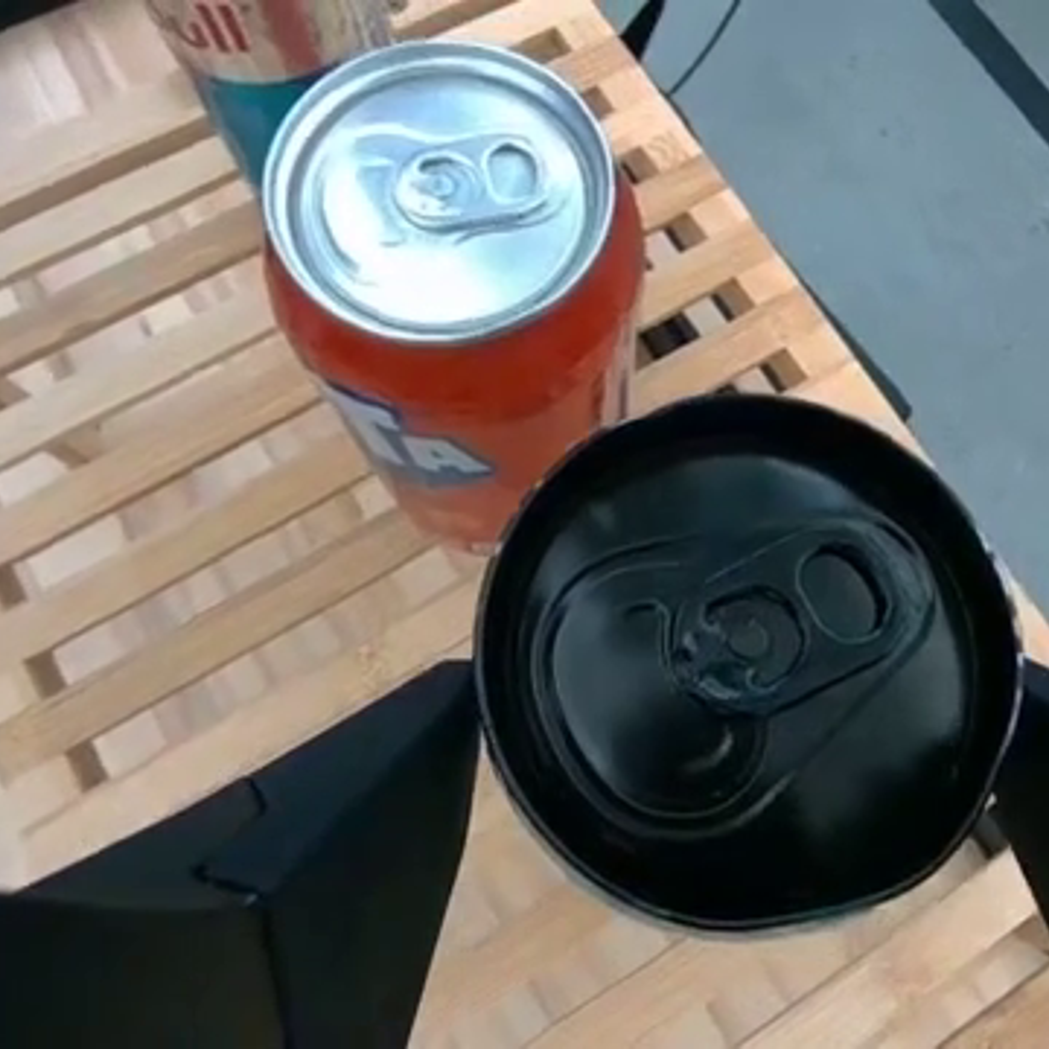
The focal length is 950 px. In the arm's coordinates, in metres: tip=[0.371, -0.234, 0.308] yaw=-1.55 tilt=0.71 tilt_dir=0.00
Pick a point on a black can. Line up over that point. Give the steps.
Black can: pixel (747, 657)
Where the gripper would land: (744, 695)
Offset right in the image ≈ -0.001 m
Offset up in the image ≈ 0.001 m
Image right, in the arm's axes = (cos(yaw), sin(yaw)) = (cos(-1.55), sin(-1.55)) = (0.021, -1.000)
Image up, in the arm's axes = (-sin(yaw), cos(yaw)) = (1.000, 0.021)
Move = offset right · image right + offset up · image up = -0.001 · (0.021, -1.000) + 0.001 · (1.000, 0.021) = (0.001, 0.001) m
Target = tip + move = (0.371, -0.234) + (0.001, 0.001) = (0.372, -0.233) m
Length of the move = √(0.001² + 0.001²) = 0.001 m
Already lined up (within 0.02 m)? 0.001 < 0.02, so yes
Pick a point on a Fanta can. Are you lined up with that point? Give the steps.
Fanta can: pixel (441, 278)
Where the gripper would land: (744, 695)
Offset right in the image ≈ -0.043 m
Offset up in the image ≈ 0.066 m
Image right, in the arm's axes = (cos(yaw), sin(yaw)) = (cos(-1.55), sin(-1.55)) = (0.021, -1.000)
Image up, in the arm's axes = (-sin(yaw), cos(yaw)) = (1.000, 0.021)
Move = offset right · image right + offset up · image up = -0.043 · (0.021, -1.000) + 0.066 · (1.000, 0.021) = (0.065, 0.044) m
Target = tip + move = (0.371, -0.234) + (0.065, 0.044) = (0.436, -0.190) m
Length of the move = √(0.065² + 0.044²) = 0.078 m
Lined up (within 0.02 m)? 0.078 ≥ 0.02, so no
